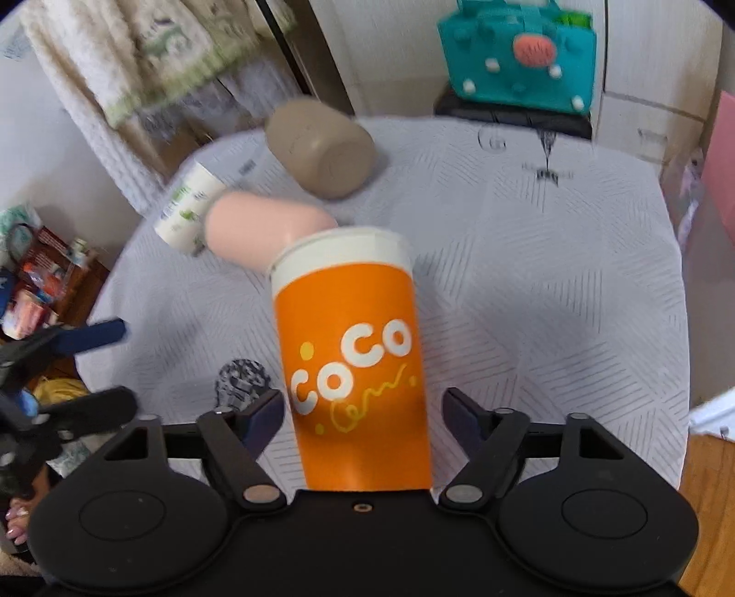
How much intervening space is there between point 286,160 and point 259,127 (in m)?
0.854

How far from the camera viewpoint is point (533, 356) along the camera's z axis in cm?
18.9

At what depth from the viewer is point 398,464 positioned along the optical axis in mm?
119

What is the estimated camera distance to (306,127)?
247 millimetres

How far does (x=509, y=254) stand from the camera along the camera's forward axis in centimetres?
22.5

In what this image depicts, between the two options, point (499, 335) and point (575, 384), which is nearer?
point (575, 384)

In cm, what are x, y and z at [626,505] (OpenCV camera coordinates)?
(4.9, 3.5, 4.2)

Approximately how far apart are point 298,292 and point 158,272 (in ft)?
0.916

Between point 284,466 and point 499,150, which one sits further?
point 499,150

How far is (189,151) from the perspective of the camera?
4.006 feet

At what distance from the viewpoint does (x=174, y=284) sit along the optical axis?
0.312m

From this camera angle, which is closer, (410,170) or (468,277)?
(468,277)

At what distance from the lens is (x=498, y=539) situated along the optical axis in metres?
0.044

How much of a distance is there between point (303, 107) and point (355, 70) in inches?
25.99

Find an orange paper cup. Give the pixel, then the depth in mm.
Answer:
(354, 358), 131 mm

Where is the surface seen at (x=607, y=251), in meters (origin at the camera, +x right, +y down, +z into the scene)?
(0.182, -0.050, 0.203)

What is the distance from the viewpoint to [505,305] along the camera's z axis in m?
0.208

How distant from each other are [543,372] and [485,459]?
139 millimetres
